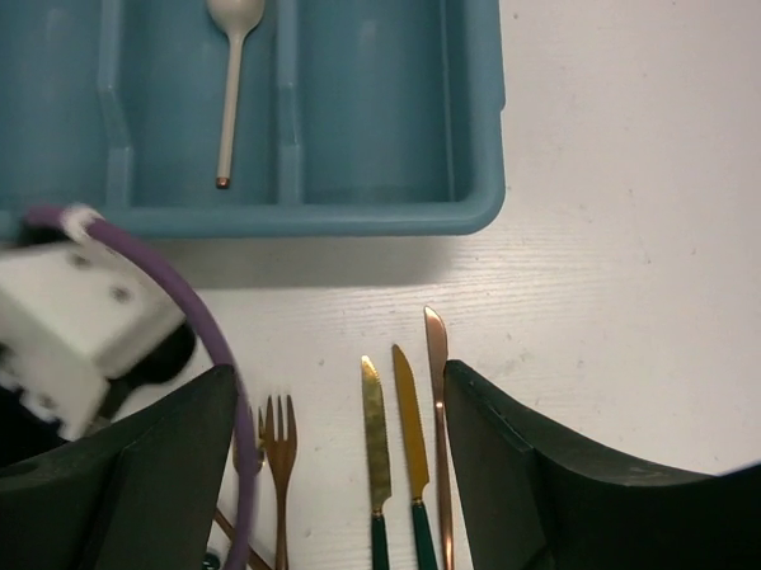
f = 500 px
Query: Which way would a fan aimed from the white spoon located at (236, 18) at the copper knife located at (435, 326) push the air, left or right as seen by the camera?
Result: Right.
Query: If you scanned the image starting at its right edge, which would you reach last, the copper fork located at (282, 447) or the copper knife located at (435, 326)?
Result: The copper fork.
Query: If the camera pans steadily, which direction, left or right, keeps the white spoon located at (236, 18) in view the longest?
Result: Left.
